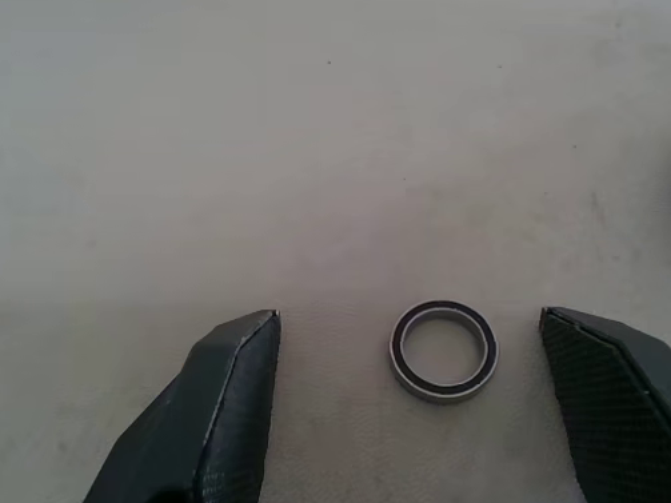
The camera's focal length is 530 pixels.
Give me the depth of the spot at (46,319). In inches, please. 4.3
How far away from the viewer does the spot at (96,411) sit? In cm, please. 9.6
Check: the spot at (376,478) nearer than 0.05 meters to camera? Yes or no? No.
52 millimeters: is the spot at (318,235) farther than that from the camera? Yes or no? Yes.
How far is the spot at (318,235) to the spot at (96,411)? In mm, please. 57
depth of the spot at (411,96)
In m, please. 0.144
